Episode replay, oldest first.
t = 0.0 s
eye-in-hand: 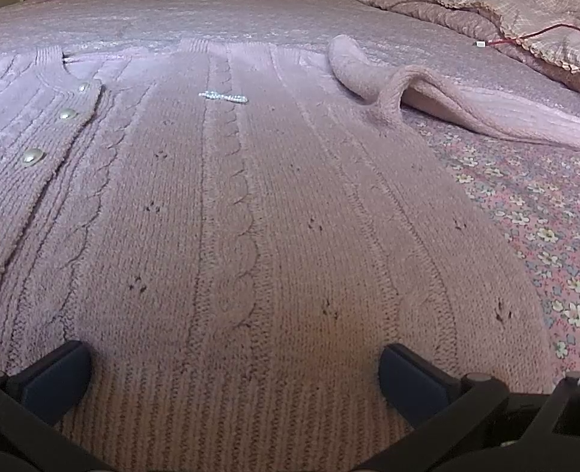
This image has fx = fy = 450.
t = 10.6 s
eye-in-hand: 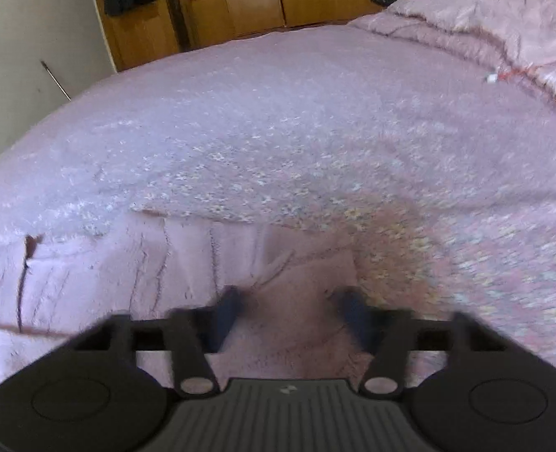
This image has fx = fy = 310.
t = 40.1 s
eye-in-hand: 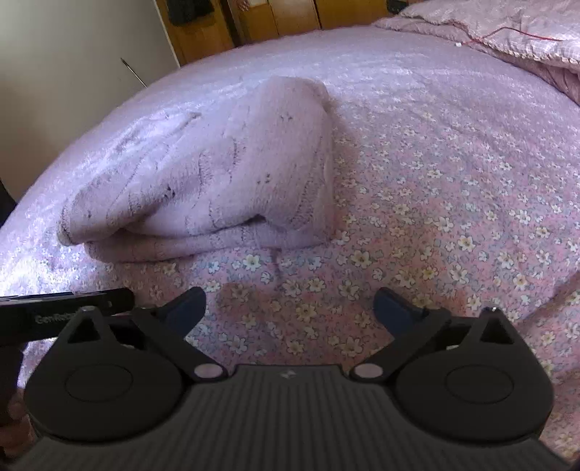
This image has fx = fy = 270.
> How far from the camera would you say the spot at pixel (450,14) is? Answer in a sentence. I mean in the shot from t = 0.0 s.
The depth of the spot at pixel (450,14) is 0.885 m.
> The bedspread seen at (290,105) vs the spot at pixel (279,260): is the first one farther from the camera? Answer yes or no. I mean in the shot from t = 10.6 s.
Yes.
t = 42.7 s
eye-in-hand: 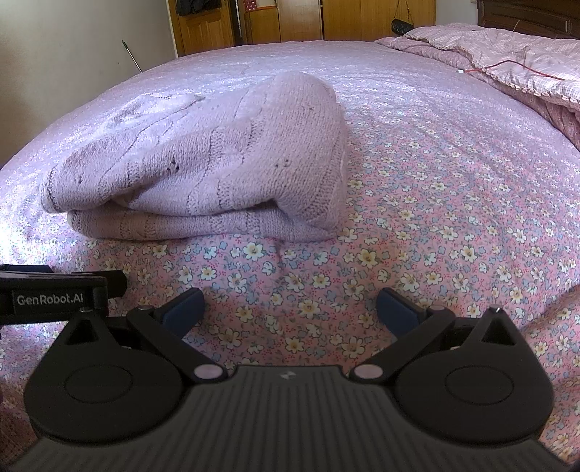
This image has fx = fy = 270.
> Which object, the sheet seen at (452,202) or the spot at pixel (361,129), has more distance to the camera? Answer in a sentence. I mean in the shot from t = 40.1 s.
Between the sheet seen at (452,202) and the spot at pixel (361,129), the object deeper in the scene is the spot at pixel (361,129).
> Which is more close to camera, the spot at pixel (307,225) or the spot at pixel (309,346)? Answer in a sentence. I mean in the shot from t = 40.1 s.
Looking at the spot at pixel (307,225) and the spot at pixel (309,346), the camera sits closer to the spot at pixel (309,346).
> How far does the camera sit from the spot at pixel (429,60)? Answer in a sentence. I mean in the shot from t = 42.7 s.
Measured from the camera, the spot at pixel (429,60) is 0.749 m away.
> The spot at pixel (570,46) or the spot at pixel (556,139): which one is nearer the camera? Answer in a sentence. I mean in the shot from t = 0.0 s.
Of the spot at pixel (570,46) and the spot at pixel (556,139), the shallower in depth is the spot at pixel (556,139).
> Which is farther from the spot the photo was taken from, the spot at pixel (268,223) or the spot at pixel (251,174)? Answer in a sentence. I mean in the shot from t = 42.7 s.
As for the spot at pixel (268,223) and the spot at pixel (251,174), the farther away is the spot at pixel (268,223).
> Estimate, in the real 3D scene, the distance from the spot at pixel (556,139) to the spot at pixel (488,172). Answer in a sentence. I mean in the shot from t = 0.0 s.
Between the spot at pixel (556,139) and the spot at pixel (488,172), the distance is 0.126 m.
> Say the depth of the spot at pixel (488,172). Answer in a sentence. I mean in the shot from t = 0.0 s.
The z-distance from the camera to the spot at pixel (488,172) is 0.228 m.
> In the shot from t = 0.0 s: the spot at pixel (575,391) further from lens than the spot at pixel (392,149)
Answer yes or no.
No.
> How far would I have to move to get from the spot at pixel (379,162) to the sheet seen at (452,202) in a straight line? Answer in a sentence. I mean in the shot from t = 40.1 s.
A string stretched from the spot at pixel (379,162) to the sheet seen at (452,202) would measure 0.076 m.
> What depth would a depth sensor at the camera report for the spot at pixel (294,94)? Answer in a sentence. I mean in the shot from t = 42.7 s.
As far as I can tell, the spot at pixel (294,94) is 0.191 m from the camera.
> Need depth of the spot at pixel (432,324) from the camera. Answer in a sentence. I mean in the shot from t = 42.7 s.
The depth of the spot at pixel (432,324) is 0.074 m.
